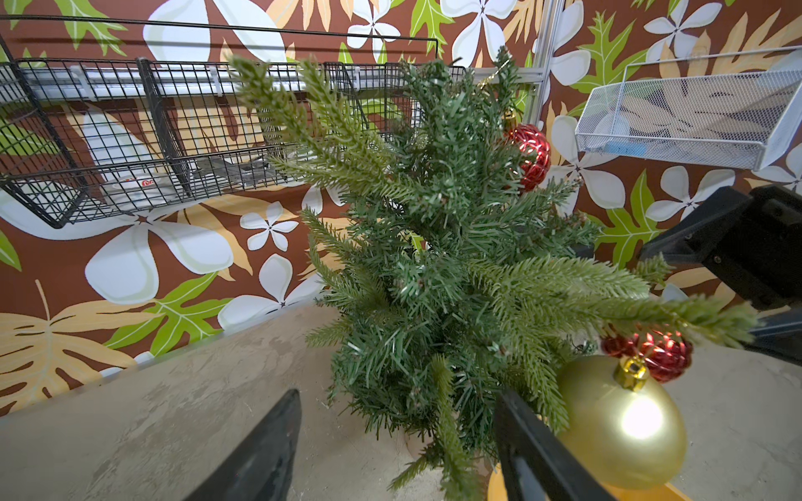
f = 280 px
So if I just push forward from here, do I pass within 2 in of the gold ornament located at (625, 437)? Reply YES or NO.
NO

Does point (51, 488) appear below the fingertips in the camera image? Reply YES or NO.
YES.

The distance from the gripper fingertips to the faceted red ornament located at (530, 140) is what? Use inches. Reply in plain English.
About 8 in straight-line.

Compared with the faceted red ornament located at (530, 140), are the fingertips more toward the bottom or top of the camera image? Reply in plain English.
The fingertips are nearer the bottom of the camera image than the faceted red ornament located at (530, 140).

